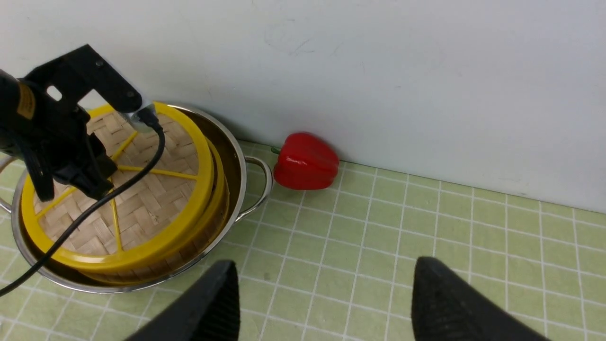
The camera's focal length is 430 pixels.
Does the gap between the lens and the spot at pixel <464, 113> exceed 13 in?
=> Yes.
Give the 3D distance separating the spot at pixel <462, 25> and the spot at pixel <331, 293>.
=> Roughly 13.5 in.
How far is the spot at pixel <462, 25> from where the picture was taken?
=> Roughly 16.8 in.
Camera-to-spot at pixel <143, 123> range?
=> Roughly 17.6 in.
